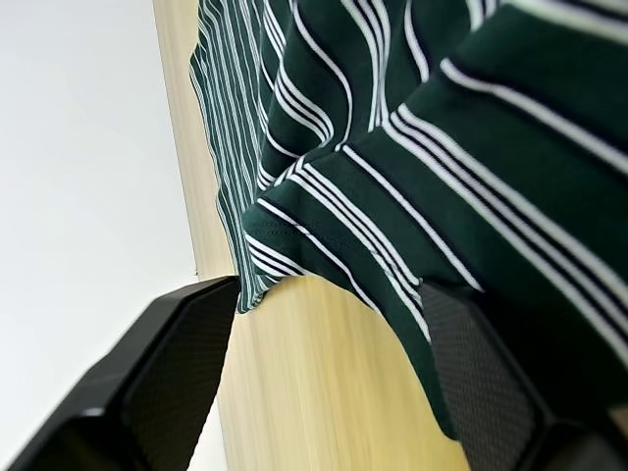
Now find how far the spot at pixel (x=329, y=68) is from the spot at pixel (x=338, y=364). I need it in cm. Format: JSON Answer: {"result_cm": 14.1}
Give the depth of the spot at pixel (x=338, y=364) relative to the camera. I need it in cm. Format: JSON Answer: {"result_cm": 16.0}
Which one is more in the foreground, the spot at pixel (x=58, y=426) or the spot at pixel (x=376, y=123)? Format: JSON Answer: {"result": "spot at pixel (x=58, y=426)"}
Tell me how far into the scene the spot at pixel (x=587, y=311) sits, measured from the camera. I need it in cm. Format: JSON Answer: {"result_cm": 6.4}
